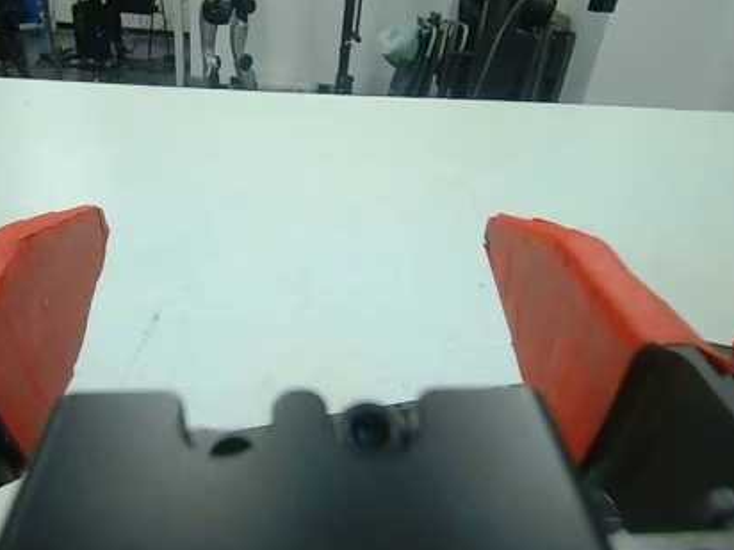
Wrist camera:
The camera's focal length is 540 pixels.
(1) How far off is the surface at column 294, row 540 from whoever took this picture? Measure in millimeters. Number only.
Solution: 46
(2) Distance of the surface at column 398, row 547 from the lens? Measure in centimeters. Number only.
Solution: 4.6
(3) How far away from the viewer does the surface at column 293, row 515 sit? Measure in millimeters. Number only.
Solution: 47
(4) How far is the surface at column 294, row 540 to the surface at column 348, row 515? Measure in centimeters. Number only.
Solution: 0.5
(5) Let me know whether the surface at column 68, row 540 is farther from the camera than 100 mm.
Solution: Nope
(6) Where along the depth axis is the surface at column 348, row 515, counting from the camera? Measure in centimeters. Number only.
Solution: 4.8
